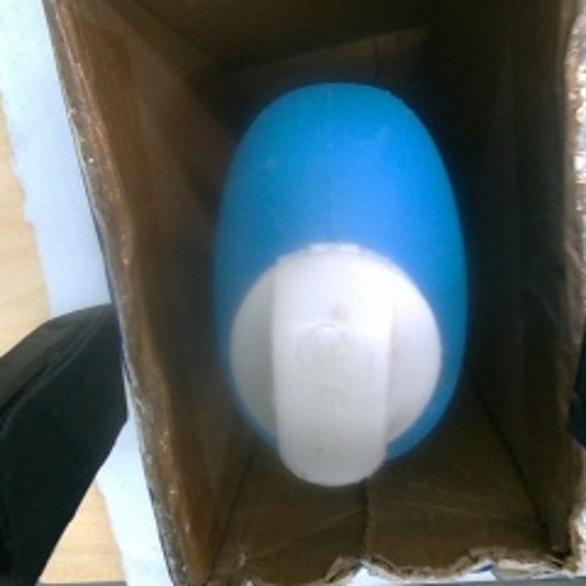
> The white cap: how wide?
33 millimetres, roughly.
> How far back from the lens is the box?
Depth: 165 millimetres.
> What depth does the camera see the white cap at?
Its depth is about 78 millimetres.
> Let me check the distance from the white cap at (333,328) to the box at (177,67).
approx 122 millimetres
